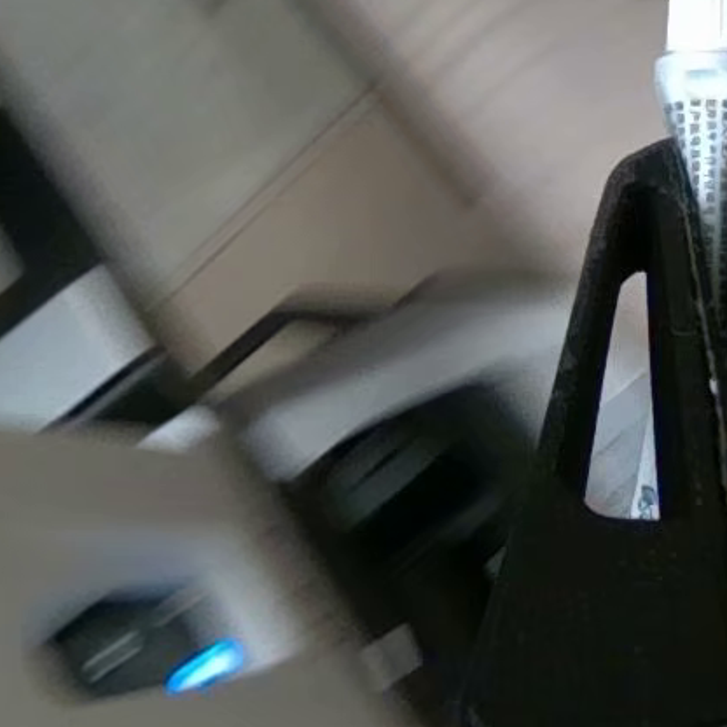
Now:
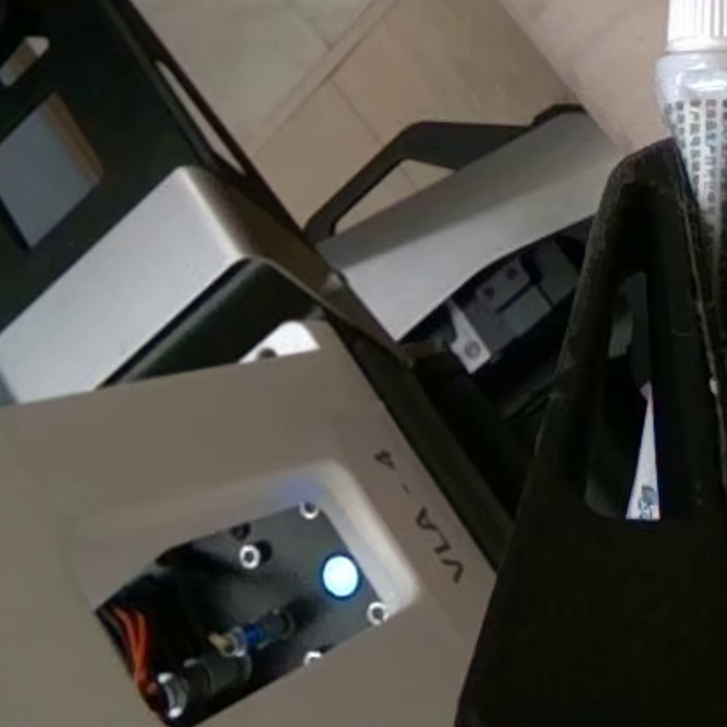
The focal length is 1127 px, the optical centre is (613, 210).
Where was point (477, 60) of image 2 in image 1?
[361, 249]
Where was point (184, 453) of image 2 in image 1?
[91, 489]
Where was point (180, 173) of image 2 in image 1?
[92, 275]
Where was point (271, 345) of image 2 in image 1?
[170, 436]
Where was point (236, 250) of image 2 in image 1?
[143, 343]
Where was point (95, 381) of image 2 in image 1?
out of view
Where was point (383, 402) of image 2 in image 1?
[270, 496]
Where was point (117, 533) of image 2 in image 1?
[30, 538]
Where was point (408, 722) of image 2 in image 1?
out of view
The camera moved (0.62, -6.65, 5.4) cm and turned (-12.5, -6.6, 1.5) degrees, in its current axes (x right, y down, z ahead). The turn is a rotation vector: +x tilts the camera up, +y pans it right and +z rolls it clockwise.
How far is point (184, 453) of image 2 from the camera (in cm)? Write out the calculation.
In image 1: (91, 489)
Lens distortion: small
Corrected for the turn = (91, 489) rotated by (12.5, 6.6, -1.5) degrees = (258, 242)
Shift in y = 242 − 453 = -211 px
Pixels from centre = 242 − 210 = 32 px
Depth = (focal length × move down − pixels from centre × move ahead) ÷ shift = (1127 × (-6.65) − 32 × 5.4) ÷ (-211) = (-7494.55 − 172.8) ÷ (-211) = -7667.35 ÷ (-211) = 36.3 cm
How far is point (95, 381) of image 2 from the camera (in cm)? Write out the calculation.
In image 1: out of view, so can't triangulate
Depth ≈ 51.4 cm
